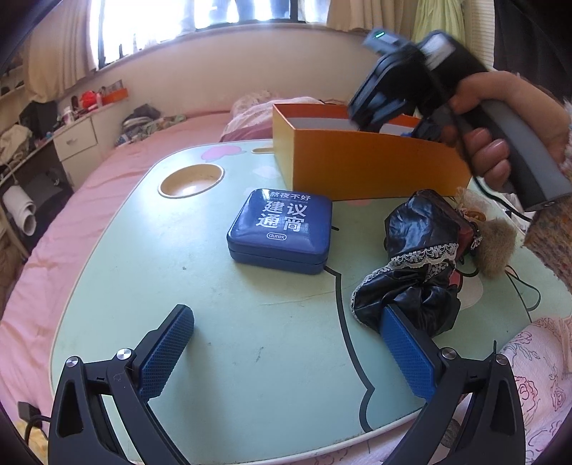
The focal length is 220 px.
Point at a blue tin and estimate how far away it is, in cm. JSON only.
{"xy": [282, 229], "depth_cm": 13.7}
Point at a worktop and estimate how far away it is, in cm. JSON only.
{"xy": [250, 340], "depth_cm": 10.9}
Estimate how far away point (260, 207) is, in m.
0.149
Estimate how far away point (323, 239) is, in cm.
13.0
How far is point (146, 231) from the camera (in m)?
0.170
